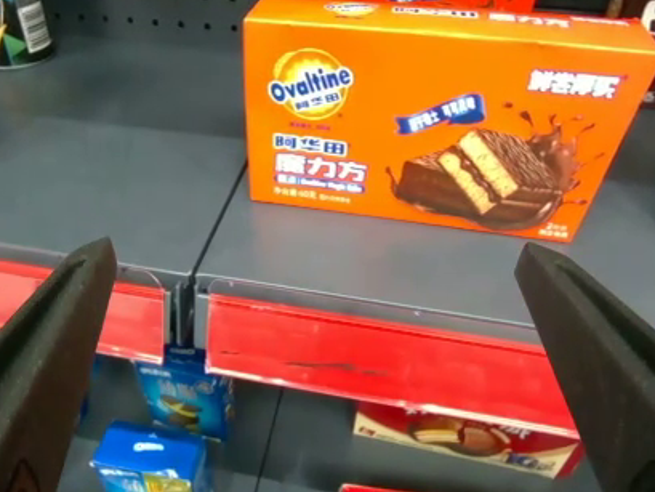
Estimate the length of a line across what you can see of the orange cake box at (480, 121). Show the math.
Real size: about 17.2 cm
Opposite edges: (246, 105), (625, 132)
Apparent size = sqrt((625 - 246)^2 + (132 - 105)^2) = 380 px
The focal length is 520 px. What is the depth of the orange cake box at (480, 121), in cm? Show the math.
Depth = focal length * real size / apparent size = 520 * 17.2 / 380 = 23.5 cm
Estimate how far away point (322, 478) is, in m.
0.583
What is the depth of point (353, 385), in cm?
24.7
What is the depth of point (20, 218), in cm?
29.0
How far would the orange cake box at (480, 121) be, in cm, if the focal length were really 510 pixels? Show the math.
Depth = focal length * real size / apparent size = 510 * 17.2 / 380 = 23.1 cm
